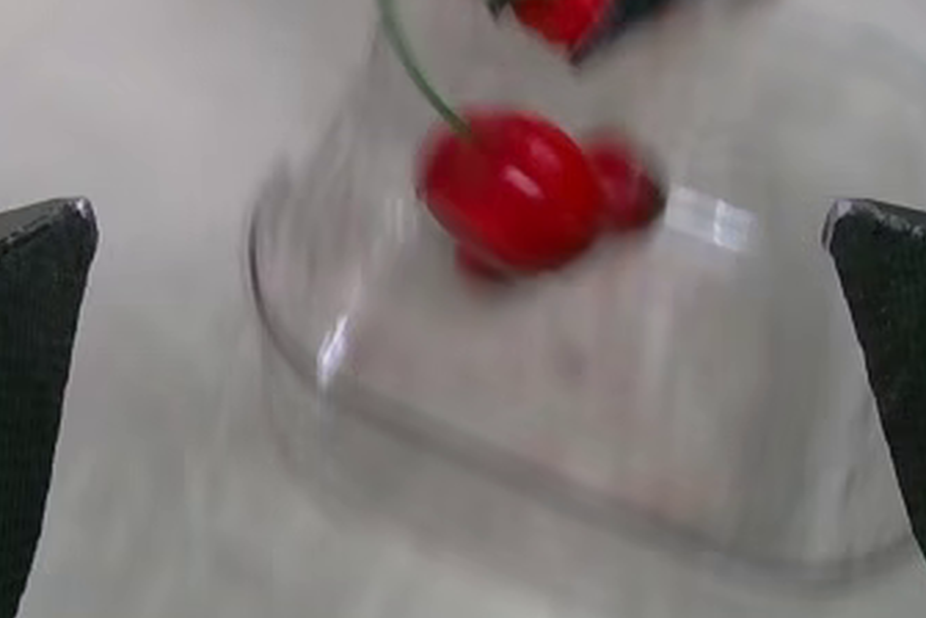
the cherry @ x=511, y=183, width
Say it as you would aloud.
Four centimetres.

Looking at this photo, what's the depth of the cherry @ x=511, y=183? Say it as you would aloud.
Twenty-seven centimetres.

